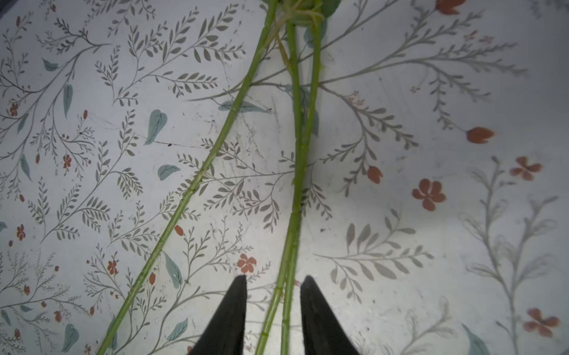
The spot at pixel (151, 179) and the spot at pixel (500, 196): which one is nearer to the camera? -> For the spot at pixel (151, 179) versus the spot at pixel (500, 196), closer to the camera is the spot at pixel (500, 196).
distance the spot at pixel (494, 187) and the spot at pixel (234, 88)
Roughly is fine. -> Taking depth into account, the spot at pixel (494, 187) and the spot at pixel (234, 88) are 17cm apart.
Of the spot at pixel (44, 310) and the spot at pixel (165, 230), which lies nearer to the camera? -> The nearer to the camera, of the spot at pixel (44, 310) and the spot at pixel (165, 230), is the spot at pixel (165, 230).
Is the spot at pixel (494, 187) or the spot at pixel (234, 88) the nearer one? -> When the spot at pixel (494, 187) and the spot at pixel (234, 88) are compared by distance to the camera, the closer is the spot at pixel (494, 187).
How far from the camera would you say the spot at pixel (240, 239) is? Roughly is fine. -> From the lens, the spot at pixel (240, 239) is about 15cm away.
